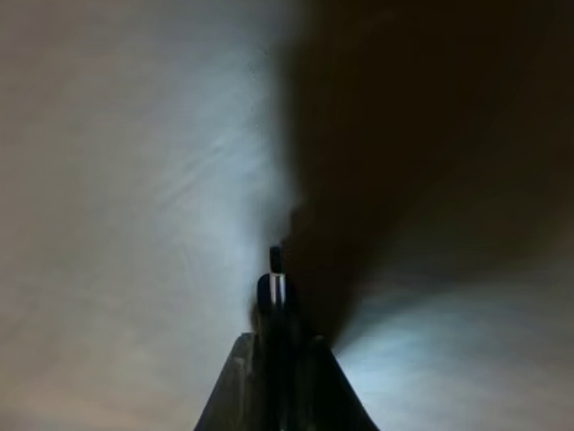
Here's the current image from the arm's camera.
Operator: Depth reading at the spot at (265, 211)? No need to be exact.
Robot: around 0.08 m
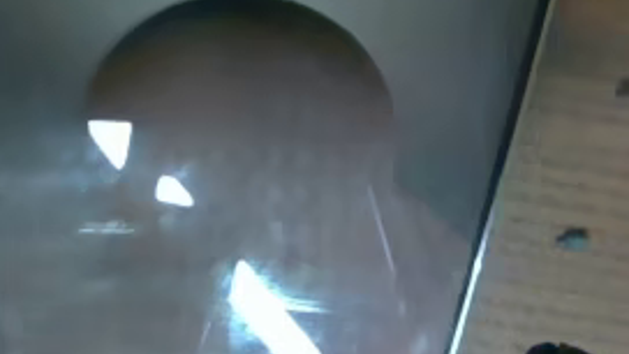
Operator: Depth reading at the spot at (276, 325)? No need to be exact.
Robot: around 0.13 m
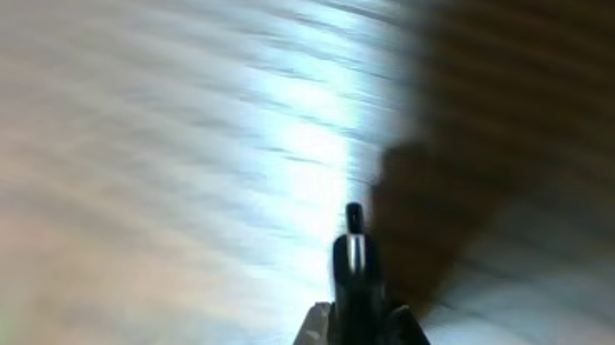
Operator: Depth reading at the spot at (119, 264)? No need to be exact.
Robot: around 0.11 m
